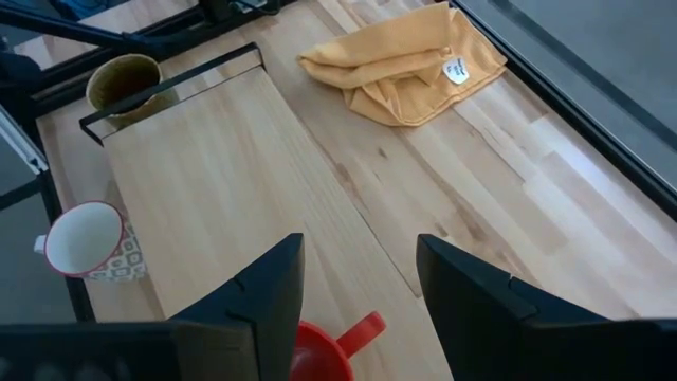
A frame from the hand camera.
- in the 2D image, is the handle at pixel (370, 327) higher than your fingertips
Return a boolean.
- False.
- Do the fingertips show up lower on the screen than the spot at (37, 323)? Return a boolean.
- False.
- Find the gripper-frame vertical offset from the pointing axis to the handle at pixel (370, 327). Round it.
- Down by 4 inches.
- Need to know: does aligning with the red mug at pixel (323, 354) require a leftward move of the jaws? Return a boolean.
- True
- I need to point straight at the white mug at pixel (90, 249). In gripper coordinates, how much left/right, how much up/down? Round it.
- Left by 11 inches, down by 5 inches.
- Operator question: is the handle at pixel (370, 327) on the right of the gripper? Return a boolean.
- True
